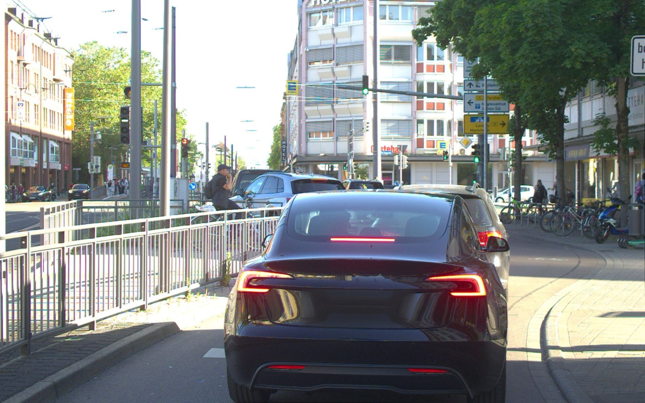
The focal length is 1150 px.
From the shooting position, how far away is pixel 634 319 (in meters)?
12.6

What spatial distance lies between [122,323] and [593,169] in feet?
137

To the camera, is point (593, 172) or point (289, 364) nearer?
point (289, 364)

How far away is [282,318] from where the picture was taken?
6.97 metres

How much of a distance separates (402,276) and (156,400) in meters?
2.19

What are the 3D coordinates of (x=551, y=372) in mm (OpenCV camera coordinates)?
(1875, 1407, 9322)

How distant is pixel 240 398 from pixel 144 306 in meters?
3.96

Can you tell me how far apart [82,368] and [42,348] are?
1025 mm

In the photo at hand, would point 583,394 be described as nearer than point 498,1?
Yes

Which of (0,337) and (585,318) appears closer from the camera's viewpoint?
(0,337)

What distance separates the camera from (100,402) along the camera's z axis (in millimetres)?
7841

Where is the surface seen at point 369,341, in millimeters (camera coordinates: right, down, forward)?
(288, 848, 6816)

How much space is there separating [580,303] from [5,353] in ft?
27.2

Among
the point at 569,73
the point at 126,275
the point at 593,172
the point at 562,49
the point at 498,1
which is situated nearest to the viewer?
the point at 126,275

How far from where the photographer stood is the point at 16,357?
29.6ft

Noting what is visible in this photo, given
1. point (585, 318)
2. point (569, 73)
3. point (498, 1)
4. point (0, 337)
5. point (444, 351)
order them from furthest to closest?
1. point (498, 1)
2. point (569, 73)
3. point (585, 318)
4. point (0, 337)
5. point (444, 351)

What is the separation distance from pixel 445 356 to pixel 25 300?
11.6ft

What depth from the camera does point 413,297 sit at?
22.9 feet

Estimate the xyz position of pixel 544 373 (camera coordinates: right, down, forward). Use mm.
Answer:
(1802, 1405, 9259)

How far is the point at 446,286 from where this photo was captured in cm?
690

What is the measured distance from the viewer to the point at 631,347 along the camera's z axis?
1050cm

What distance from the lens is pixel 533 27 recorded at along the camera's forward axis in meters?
27.8

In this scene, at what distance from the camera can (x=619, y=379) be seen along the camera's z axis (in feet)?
29.1
